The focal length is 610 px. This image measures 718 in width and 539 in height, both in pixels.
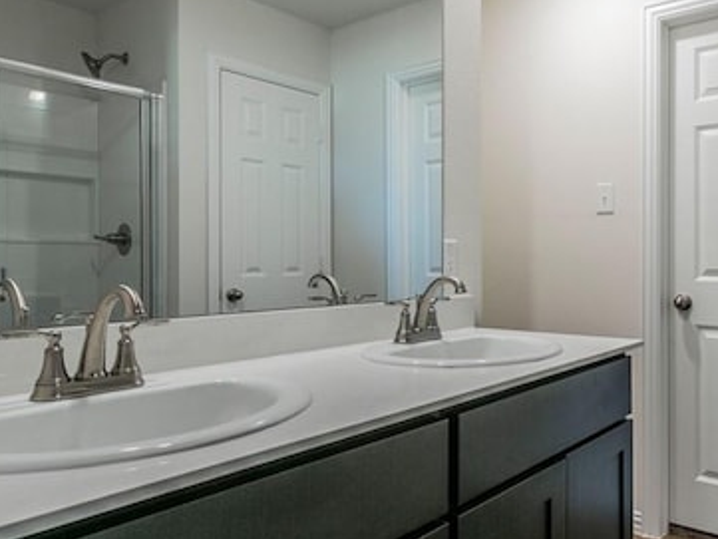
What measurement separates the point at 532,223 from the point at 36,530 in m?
2.19

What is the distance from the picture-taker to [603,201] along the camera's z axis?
226 cm

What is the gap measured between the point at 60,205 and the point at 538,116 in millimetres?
1885

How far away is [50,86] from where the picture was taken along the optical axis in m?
1.14

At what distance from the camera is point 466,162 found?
190 cm

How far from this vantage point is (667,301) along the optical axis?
7.05ft

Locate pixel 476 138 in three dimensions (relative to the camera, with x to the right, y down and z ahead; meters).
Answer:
(0.38, -0.42, 1.94)

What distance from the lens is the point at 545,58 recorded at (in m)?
2.44

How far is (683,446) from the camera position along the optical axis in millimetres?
2143

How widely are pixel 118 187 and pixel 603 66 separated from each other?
184 centimetres

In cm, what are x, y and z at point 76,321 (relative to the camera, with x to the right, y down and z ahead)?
(-47, 9, 115)

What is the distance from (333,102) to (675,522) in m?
1.96

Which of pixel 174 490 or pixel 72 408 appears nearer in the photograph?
pixel 174 490

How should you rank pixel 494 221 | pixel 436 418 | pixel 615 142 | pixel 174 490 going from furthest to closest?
1. pixel 494 221
2. pixel 615 142
3. pixel 436 418
4. pixel 174 490

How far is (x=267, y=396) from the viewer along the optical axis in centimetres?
104

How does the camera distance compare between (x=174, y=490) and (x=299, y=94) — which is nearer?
(x=174, y=490)

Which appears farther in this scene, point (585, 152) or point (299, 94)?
point (585, 152)

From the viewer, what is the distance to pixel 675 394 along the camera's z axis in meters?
2.16

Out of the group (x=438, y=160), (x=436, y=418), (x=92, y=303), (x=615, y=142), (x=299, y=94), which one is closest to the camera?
(x=436, y=418)

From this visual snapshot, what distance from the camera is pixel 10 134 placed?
1103 mm

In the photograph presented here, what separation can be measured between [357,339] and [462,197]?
0.59m

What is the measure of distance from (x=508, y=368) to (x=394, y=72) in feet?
3.06

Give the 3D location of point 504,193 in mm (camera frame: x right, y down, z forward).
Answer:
(631, -327, 2583)
